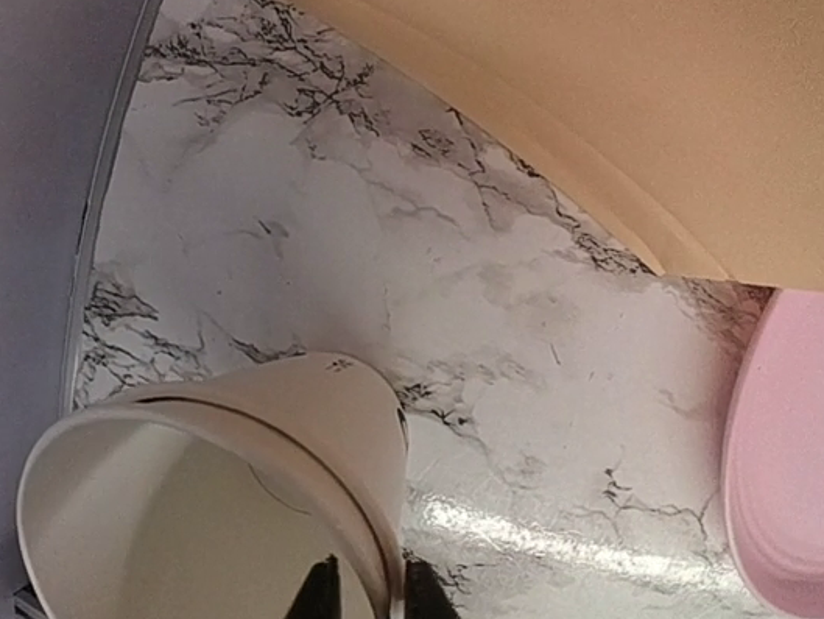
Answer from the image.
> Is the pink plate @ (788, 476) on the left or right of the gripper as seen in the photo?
I'm going with right.
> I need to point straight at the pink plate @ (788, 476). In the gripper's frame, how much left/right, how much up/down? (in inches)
To line the gripper up with the pink plate @ (788, 476) in its own frame, it should move 7.2 in to the right and 1.9 in down.
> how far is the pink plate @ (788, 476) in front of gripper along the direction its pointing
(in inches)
2.5 in more.
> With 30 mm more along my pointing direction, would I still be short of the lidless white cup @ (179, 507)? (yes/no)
Yes.
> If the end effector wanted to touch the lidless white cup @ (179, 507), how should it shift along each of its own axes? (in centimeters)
You'd move 5.7 cm to the left, 2.5 cm down and 4.3 cm forward.
